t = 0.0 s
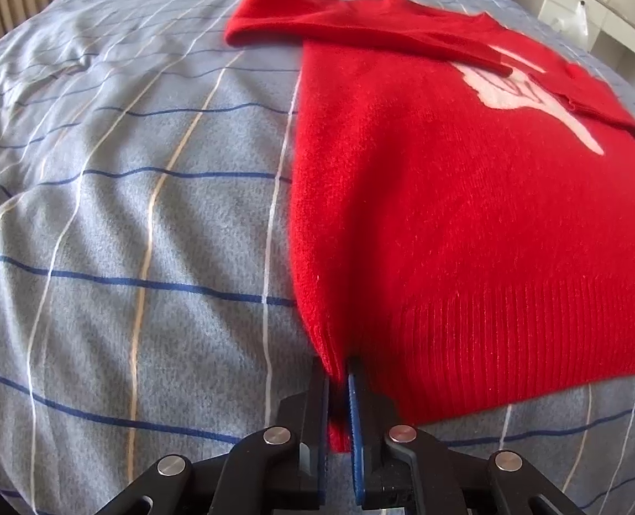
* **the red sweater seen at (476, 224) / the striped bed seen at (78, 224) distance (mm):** 165
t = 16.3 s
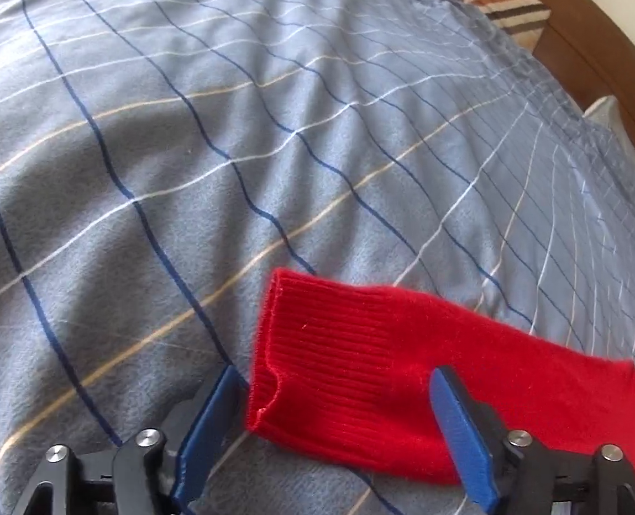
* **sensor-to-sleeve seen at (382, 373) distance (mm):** 124
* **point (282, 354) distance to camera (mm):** 112
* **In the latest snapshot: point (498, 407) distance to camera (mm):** 140
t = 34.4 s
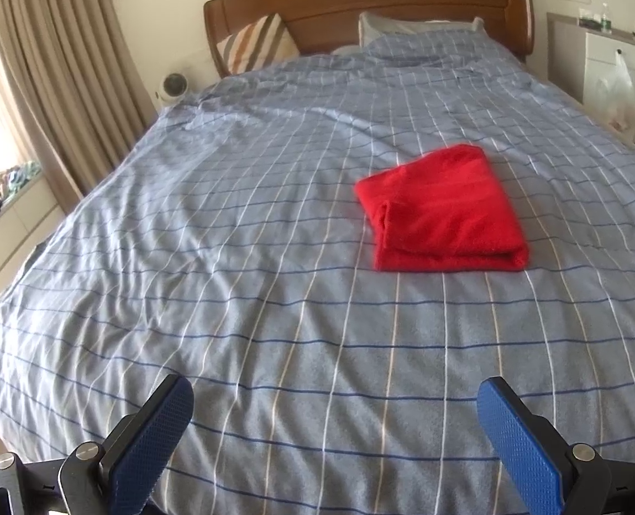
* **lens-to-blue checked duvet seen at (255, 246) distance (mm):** 459
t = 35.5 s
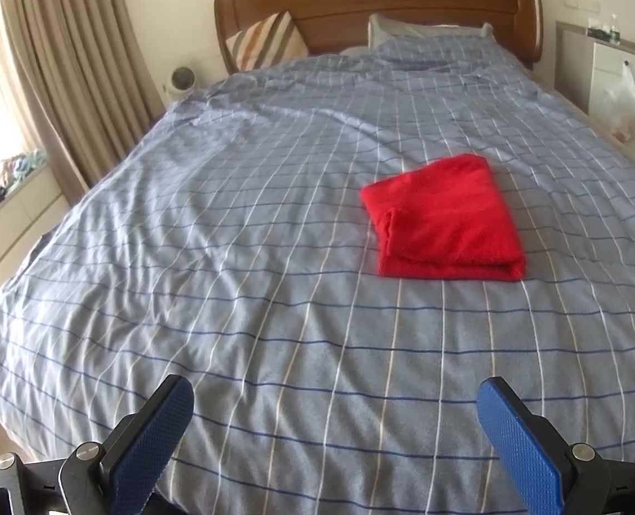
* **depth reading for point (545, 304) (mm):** 311
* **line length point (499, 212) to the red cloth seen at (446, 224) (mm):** 77
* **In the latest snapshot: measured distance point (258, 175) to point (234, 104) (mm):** 606
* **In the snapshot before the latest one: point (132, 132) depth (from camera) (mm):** 2050
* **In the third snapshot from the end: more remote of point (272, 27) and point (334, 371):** point (272, 27)
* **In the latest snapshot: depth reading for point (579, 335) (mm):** 272
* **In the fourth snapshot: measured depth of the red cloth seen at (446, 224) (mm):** 392
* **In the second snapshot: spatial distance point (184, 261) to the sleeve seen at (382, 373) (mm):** 85
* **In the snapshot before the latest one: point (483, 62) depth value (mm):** 1044
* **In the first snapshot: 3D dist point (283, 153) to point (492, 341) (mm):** 114
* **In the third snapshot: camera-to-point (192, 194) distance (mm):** 619
